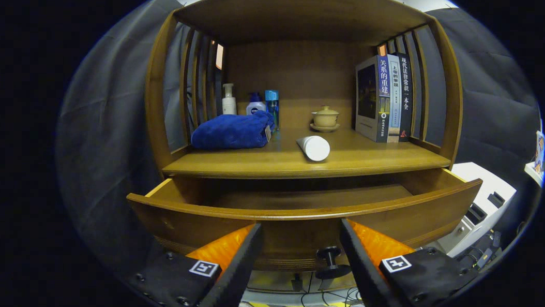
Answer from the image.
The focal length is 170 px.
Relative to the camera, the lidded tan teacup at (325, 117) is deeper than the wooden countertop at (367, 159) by 8 inches.
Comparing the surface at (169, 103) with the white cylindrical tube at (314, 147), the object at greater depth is the surface at (169, 103).
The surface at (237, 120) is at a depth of 16 inches.
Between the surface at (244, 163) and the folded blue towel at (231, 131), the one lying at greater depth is the folded blue towel at (231, 131).
